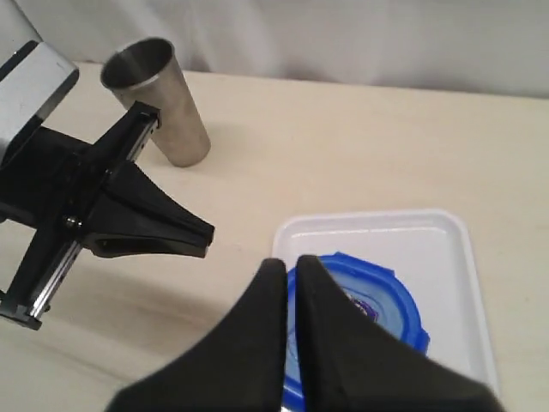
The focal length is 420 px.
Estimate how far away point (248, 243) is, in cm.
48.6
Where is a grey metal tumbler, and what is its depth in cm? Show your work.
Pixel: (159, 98)
Endpoints: (129, 44), (177, 166)
Span in the image = √((177 - 129)² + (166 - 44)²) = 131 px
Physical span ≈ 16.2 cm
Depth = focal length · physical span / span in the image = 420 · 16.2 / 131 = 51.9 cm
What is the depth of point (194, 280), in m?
0.473
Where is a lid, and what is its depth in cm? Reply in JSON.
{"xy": [382, 300], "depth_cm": 22.9}
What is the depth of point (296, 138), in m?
0.567
